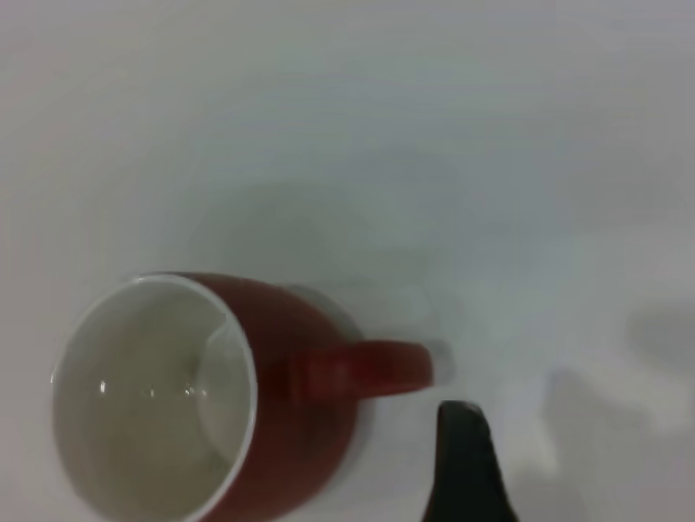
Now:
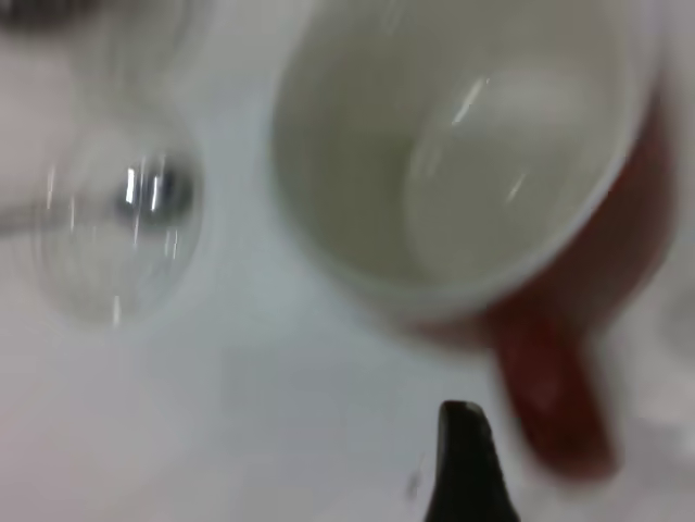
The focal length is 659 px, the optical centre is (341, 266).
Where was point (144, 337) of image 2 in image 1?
out of view
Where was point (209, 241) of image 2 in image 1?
out of view
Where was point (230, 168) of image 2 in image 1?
out of view
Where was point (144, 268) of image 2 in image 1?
out of view
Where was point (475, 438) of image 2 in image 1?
on the gripper
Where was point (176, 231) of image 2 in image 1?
out of view
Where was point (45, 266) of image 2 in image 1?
out of view
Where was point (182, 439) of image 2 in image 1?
out of view
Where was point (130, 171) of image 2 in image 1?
out of view
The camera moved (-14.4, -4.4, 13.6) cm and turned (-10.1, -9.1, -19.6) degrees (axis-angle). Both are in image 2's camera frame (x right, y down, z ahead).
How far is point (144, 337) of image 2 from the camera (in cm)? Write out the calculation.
Same point in image 1: out of view, so can't triangulate
Depth by eye ≈ 26.2 cm
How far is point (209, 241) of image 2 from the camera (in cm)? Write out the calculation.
Same point in image 1: out of view, so can't triangulate
Depth by eye ≈ 25.3 cm
